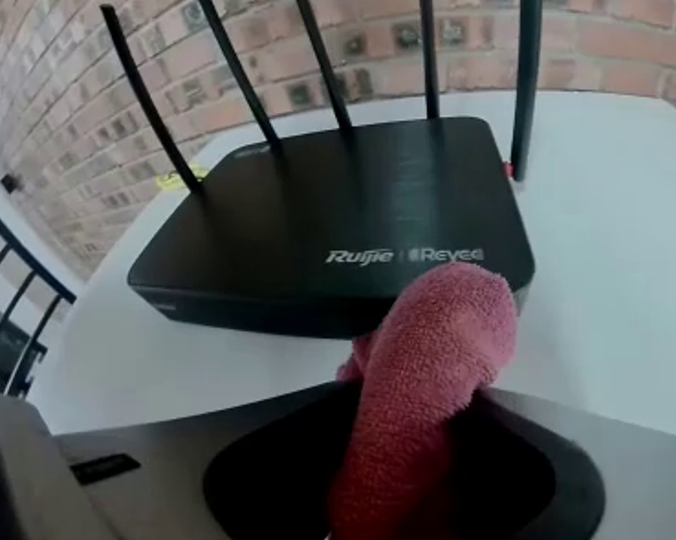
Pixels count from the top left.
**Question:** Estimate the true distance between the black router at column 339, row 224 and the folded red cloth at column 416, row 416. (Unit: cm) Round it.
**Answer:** Around 10 cm

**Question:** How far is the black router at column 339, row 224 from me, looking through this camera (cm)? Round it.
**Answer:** Around 15 cm

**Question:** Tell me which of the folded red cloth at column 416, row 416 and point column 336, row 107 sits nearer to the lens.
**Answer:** The folded red cloth at column 416, row 416

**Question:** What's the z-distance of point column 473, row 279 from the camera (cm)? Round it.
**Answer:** Around 9 cm

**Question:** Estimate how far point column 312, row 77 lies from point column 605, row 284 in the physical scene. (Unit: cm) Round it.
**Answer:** Around 47 cm

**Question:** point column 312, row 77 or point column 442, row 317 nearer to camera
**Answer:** Point column 442, row 317

